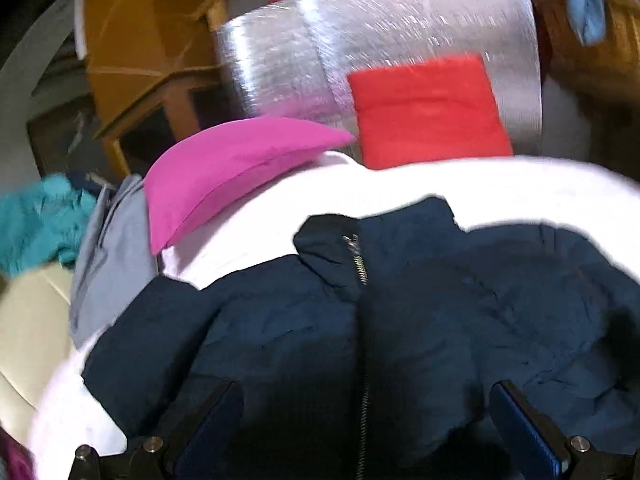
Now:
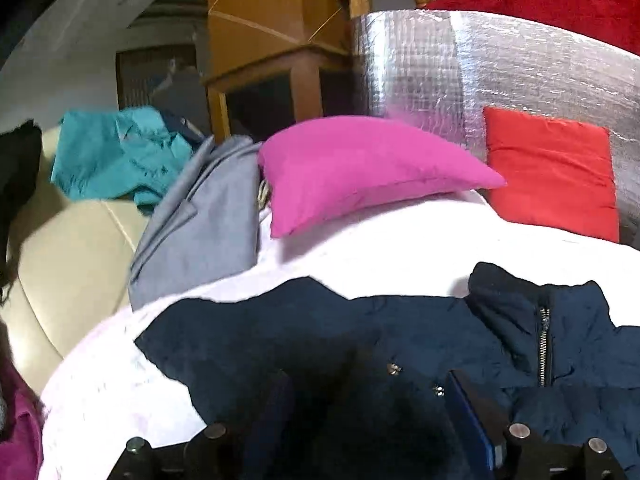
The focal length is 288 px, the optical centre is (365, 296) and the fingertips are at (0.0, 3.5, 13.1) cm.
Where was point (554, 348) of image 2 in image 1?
[371, 269]
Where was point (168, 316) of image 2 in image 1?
[97, 346]
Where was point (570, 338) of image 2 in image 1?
[394, 256]
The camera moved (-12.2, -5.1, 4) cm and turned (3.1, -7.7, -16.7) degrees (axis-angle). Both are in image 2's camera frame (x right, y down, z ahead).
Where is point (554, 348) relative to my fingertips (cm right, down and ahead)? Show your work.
Same point in image 1: (371, 269)
Lens distortion: too large to triangulate
Depth by eye ≈ 20.5 cm
Right of the camera ≈ 16.3 cm
Down from the camera ≈ 4.4 cm
From the fingertips = (right, down, depth) − fingertips = (16.3, 4.4, 20.5) − (0.0, 3.5, 13.1) = (16.3, 0.9, 7.4) cm
If I closed now, would that point be between the fingertips? no
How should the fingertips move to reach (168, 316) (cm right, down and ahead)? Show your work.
Same point in image 1: (97, 346)
Lens distortion: too large to triangulate
Depth by eye ≈ 26.8 cm
Right of the camera ≈ -22.1 cm
Down from the camera ≈ 2.2 cm
From the fingertips = (right, down, depth) − fingertips = (-22.1, 2.2, 26.8) − (0.0, 3.5, 13.1) = (-22.1, -1.3, 13.7) cm
If I closed now, would that point be between the fingertips? no
